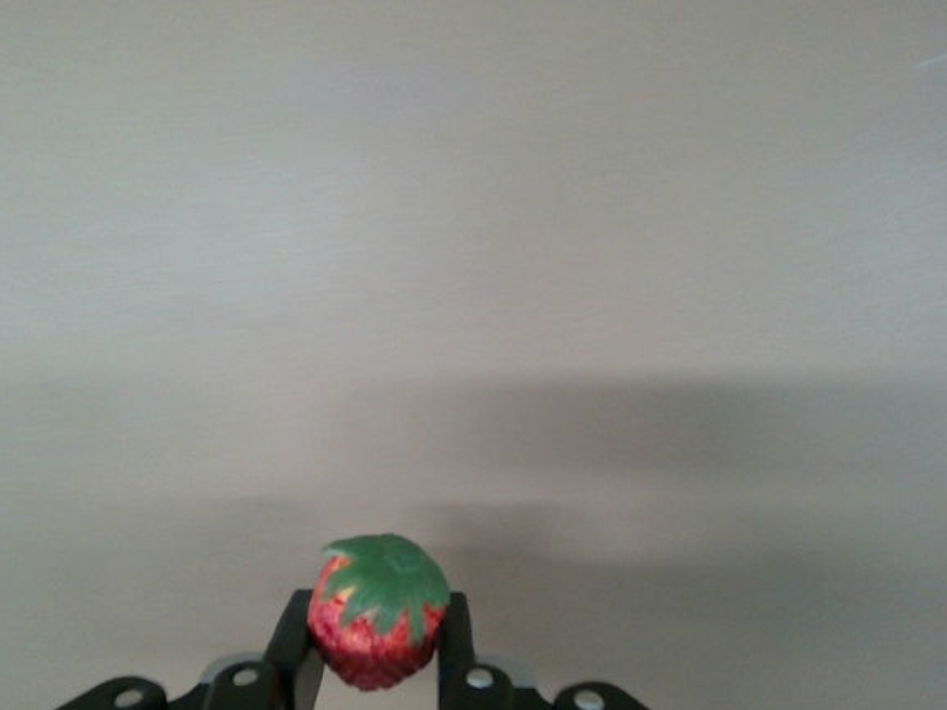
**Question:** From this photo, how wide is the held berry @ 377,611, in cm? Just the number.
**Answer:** 2.9

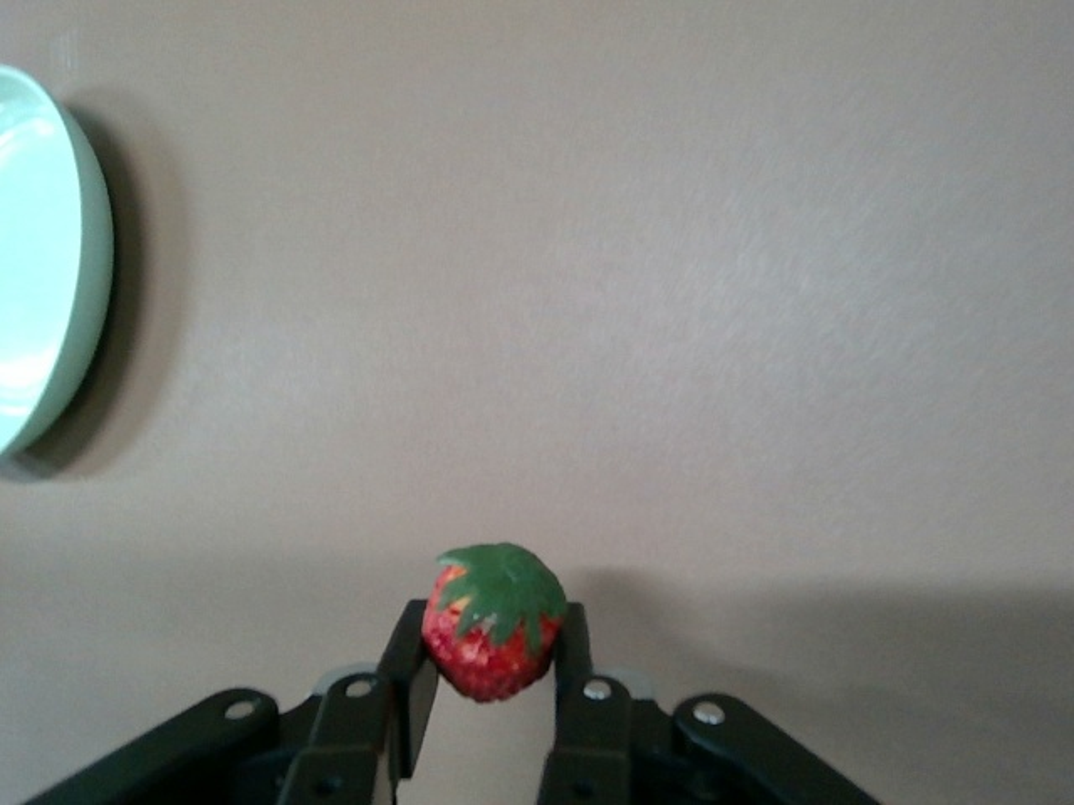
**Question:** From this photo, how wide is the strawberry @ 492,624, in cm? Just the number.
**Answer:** 2.9

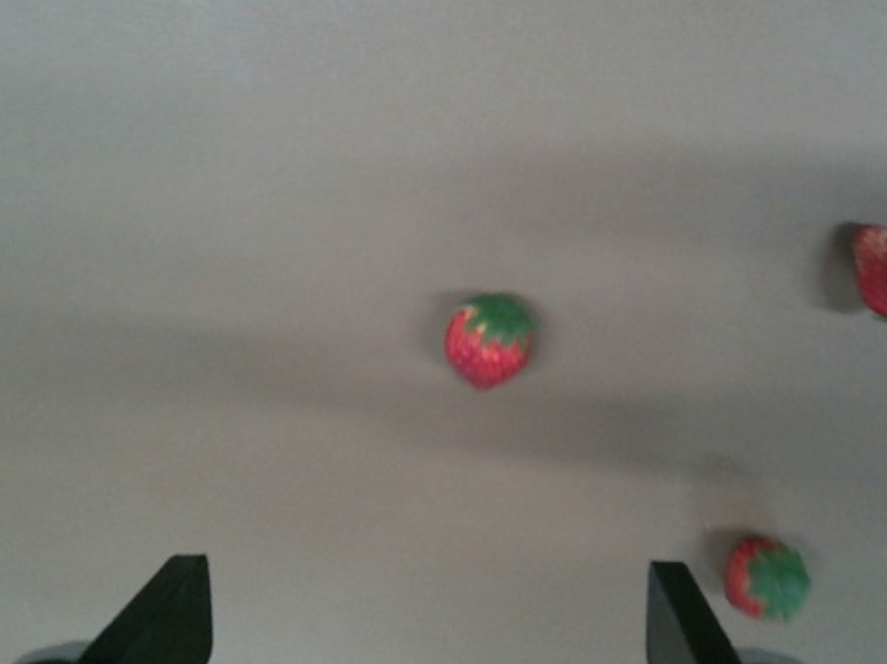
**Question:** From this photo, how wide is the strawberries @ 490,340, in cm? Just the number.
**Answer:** 3.4

